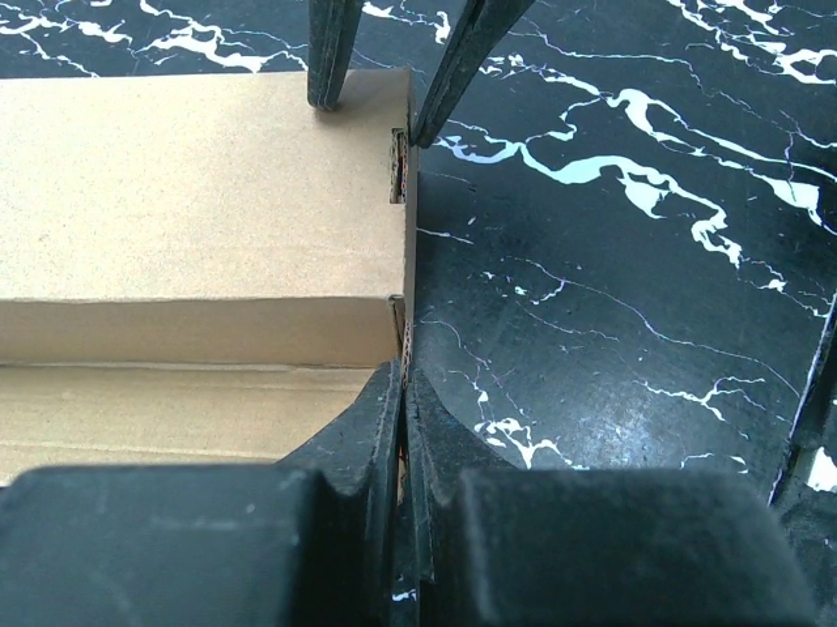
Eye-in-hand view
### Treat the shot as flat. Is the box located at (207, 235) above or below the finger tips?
above

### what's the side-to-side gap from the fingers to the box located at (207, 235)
left by 5.8 cm

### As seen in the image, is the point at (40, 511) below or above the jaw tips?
below

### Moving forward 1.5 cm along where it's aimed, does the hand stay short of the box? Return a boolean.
true

